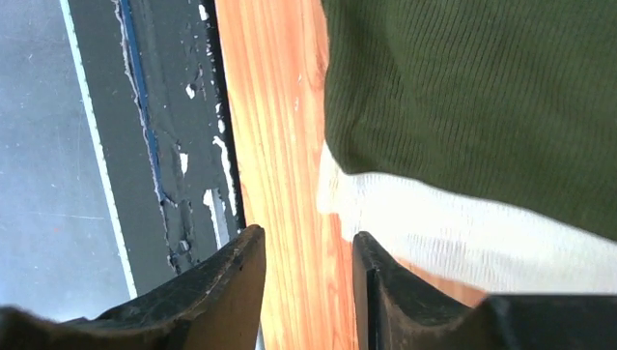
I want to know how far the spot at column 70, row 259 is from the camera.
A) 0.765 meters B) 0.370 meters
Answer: B) 0.370 meters
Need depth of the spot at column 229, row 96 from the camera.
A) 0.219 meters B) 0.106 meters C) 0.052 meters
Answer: A) 0.219 meters
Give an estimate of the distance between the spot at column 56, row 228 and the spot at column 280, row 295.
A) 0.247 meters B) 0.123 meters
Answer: A) 0.247 meters
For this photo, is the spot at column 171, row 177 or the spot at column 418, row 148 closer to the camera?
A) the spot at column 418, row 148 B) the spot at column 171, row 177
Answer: A) the spot at column 418, row 148
